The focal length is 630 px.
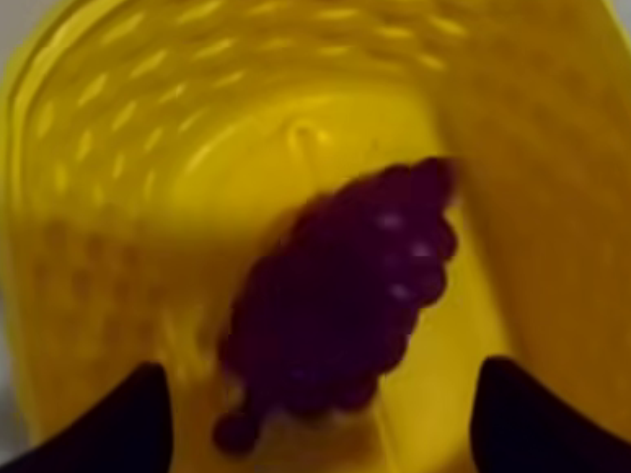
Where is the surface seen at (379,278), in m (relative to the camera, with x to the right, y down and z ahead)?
(0.021, 0.014, 0.212)

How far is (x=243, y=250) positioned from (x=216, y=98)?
0.217 ft

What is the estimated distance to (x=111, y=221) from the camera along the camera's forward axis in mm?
236

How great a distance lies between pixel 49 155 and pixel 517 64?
16.6 cm

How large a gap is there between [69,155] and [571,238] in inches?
7.04

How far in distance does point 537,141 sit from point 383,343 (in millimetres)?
90

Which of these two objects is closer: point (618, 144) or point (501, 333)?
point (618, 144)

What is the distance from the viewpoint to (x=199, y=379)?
0.254m

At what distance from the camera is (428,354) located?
25.5cm

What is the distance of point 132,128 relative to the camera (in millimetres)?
240

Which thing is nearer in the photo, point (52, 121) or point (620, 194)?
point (620, 194)

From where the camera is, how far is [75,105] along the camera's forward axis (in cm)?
20.7

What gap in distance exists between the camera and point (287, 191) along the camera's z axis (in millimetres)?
276

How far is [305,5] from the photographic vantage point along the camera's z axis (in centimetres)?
22.8

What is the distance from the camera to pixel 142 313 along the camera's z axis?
24.1cm

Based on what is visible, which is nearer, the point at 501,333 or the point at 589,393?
the point at 589,393

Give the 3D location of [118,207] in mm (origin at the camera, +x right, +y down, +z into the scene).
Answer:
(-78, -11, 241)

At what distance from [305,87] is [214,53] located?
5.2 centimetres

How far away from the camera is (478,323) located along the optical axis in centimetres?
25.8

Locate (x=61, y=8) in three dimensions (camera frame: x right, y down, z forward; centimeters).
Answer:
(-8.1, -7.3, 18.1)

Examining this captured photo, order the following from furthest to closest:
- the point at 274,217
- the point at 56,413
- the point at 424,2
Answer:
the point at 274,217 → the point at 424,2 → the point at 56,413

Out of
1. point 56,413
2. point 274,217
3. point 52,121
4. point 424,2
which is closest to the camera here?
point 56,413

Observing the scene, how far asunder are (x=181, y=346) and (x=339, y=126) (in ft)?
0.390
